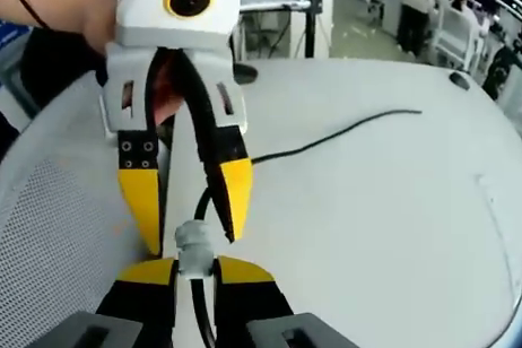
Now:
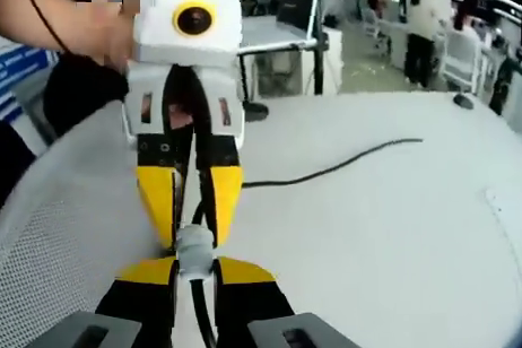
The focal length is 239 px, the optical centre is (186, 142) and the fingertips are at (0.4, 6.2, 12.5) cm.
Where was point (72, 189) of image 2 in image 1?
[58, 165]
